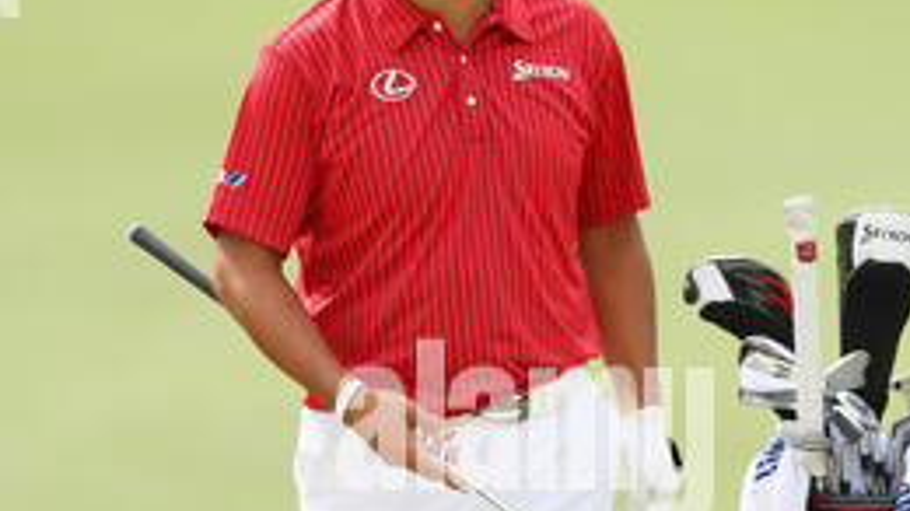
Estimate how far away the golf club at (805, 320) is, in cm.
854.7
